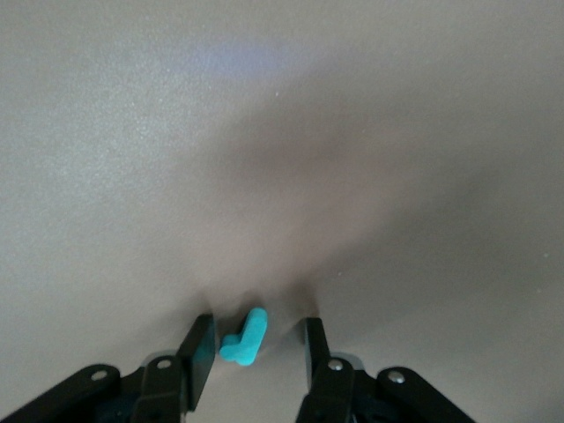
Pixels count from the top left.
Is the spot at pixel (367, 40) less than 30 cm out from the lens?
yes

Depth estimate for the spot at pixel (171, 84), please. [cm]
Approximately 13.3 cm.

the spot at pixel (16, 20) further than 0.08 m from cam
yes

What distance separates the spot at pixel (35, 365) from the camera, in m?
About 0.160 m from the camera.

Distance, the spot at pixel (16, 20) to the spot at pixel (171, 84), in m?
Around 0.060 m, point to point.

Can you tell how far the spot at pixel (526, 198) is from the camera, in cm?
Around 14.5 cm.

